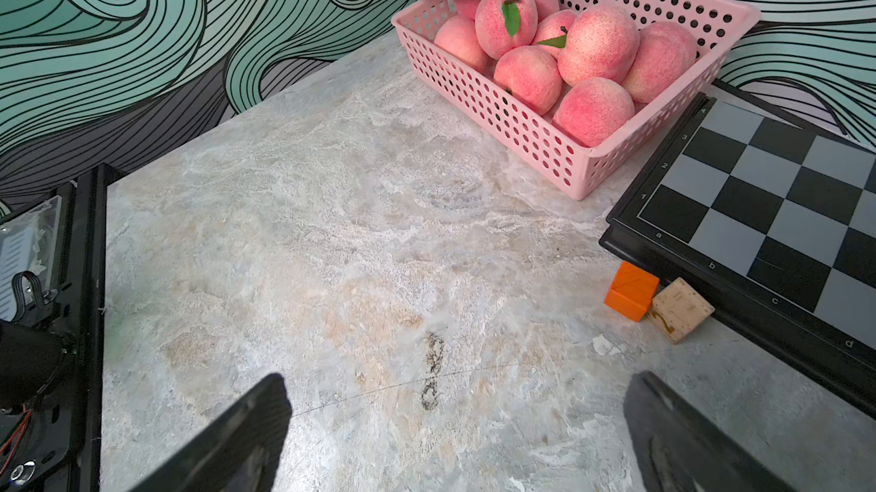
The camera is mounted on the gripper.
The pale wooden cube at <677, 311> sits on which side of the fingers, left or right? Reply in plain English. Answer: To center on the pale wooden cube at <677, 311>, the arm must translate right.
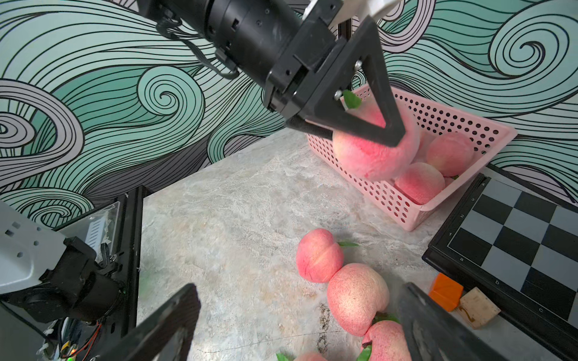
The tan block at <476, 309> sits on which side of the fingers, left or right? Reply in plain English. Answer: To center on the tan block at <476, 309>, the arm must translate right.
